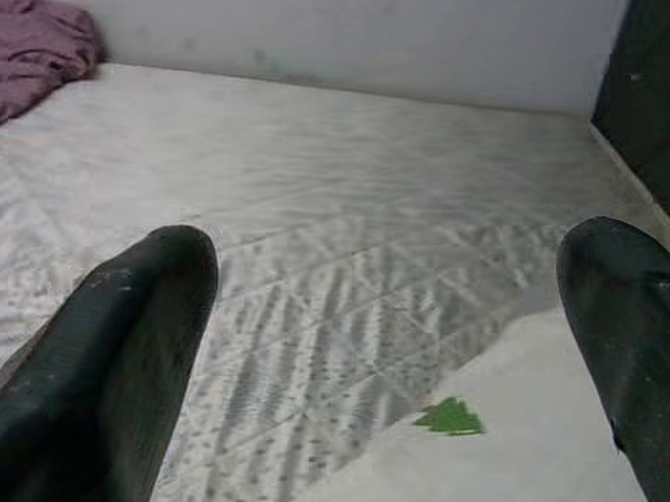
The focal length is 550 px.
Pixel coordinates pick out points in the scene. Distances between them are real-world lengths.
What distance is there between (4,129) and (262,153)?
48.8 cm

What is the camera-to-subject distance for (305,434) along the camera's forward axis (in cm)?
54.7

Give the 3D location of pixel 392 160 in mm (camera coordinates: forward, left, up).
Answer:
(1042, -111, 175)

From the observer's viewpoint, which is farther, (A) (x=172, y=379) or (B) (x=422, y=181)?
(B) (x=422, y=181)

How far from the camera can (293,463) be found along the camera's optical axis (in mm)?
520

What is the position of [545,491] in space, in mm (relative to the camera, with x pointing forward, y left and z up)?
(337, -130, -148)

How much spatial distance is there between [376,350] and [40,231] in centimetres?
50.8

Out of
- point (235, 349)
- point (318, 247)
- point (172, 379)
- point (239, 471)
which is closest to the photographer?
point (172, 379)

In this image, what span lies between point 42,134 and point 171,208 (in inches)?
14.65

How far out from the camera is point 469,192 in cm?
96.1

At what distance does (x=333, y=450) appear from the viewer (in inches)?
21.01

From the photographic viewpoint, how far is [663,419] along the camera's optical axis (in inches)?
2.72

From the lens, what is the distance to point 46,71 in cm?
118.6

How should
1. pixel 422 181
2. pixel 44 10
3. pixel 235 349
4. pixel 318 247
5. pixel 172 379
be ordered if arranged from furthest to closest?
pixel 44 10 → pixel 422 181 → pixel 318 247 → pixel 235 349 → pixel 172 379

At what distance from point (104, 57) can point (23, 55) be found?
22.7cm

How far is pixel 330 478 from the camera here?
379mm

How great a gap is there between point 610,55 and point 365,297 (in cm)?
92.6

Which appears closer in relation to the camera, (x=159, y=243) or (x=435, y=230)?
(x=159, y=243)

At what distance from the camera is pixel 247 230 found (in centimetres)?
81.9

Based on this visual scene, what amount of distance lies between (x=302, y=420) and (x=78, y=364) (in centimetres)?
52.3

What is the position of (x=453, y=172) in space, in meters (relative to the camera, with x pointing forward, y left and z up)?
(1.018, -0.223, 0.149)

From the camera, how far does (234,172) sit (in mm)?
955

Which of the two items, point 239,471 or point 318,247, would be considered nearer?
point 239,471
